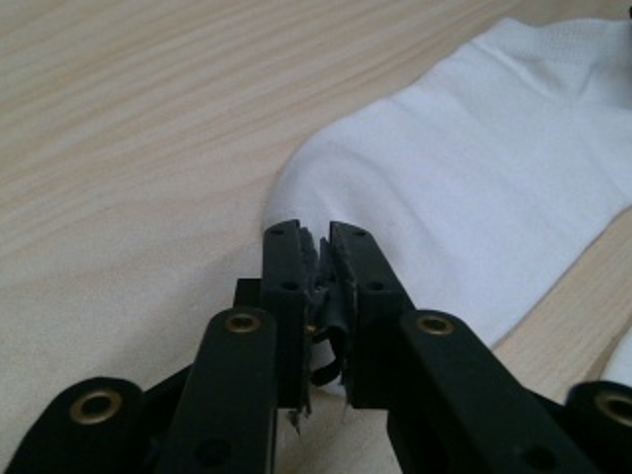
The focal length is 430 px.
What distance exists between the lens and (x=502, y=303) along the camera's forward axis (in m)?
0.13

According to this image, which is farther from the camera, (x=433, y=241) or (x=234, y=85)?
(x=234, y=85)

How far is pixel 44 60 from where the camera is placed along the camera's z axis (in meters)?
0.14

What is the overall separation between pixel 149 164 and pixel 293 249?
0.07 m

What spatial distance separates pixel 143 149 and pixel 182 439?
10.5 cm

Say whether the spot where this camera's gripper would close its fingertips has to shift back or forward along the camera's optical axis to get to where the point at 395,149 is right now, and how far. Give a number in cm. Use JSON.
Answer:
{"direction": "forward", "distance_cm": 2.8}

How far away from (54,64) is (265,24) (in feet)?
0.26

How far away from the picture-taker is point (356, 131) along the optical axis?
0.15 m

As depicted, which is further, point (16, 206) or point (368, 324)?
point (16, 206)

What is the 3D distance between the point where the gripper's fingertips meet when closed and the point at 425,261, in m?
0.03

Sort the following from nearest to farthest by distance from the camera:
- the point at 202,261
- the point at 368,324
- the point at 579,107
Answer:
1. the point at 368,324
2. the point at 202,261
3. the point at 579,107

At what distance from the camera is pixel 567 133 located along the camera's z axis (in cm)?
16.6

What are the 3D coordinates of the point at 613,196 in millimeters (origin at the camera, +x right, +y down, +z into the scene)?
(104, -14, 159)

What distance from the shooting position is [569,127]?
168mm

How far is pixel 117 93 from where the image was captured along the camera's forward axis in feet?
0.45

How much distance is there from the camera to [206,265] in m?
0.12

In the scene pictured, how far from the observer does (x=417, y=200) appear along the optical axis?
0.429ft

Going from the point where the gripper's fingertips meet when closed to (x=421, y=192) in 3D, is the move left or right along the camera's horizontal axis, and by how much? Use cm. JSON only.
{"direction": "right", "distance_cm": 3.2}

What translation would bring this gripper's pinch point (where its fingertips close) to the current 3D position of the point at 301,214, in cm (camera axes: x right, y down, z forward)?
(-0.4, -1.4, 0.0)

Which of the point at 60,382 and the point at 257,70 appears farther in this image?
the point at 257,70

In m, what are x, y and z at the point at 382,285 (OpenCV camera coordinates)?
(0.011, 0.009, 0.077)

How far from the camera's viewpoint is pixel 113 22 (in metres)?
0.15

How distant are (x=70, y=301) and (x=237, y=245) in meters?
0.05

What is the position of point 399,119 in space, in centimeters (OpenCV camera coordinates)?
(2.9, -4.1, 15.4)

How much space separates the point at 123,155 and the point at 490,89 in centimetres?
13.6

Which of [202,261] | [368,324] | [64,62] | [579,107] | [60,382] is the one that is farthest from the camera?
[579,107]

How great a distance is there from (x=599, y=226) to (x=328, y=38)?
0.390 ft
